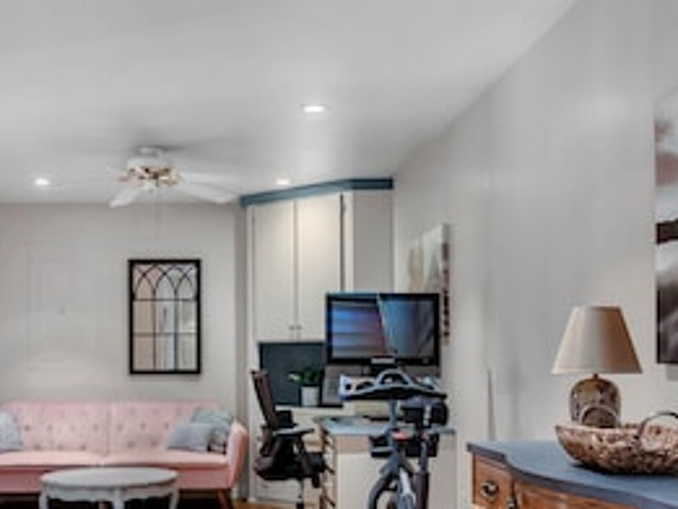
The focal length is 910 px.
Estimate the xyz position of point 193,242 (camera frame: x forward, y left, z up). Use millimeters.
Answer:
(7830, 1267, 93)

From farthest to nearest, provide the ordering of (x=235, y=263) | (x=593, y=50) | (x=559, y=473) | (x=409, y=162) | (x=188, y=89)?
(x=235, y=263) → (x=409, y=162) → (x=188, y=89) → (x=593, y=50) → (x=559, y=473)

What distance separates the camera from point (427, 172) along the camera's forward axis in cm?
609

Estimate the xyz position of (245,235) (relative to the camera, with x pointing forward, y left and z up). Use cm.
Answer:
(779, 81, 15)

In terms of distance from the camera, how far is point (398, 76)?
14.7ft

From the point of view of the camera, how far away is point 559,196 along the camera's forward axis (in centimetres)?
373

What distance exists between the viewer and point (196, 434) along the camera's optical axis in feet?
23.4

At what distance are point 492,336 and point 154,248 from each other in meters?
3.94

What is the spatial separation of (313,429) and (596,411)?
4192mm

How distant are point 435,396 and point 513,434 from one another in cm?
63

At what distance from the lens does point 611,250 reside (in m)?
3.21

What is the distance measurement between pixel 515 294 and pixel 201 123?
6.75 feet

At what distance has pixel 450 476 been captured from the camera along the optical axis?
5.29 meters

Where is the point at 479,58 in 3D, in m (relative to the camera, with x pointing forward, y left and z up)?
(4.23, -0.60, 0.85)

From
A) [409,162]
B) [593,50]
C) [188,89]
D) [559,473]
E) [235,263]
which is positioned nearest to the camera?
[559,473]

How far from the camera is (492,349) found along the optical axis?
4.66 metres

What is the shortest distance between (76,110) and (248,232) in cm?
301

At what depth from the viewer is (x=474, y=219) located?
16.5ft

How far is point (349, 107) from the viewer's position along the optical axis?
501 centimetres

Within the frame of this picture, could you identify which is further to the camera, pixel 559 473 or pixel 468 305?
pixel 468 305

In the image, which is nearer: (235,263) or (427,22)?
(427,22)

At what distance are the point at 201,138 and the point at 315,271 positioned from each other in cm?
199

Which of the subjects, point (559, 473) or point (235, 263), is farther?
point (235, 263)
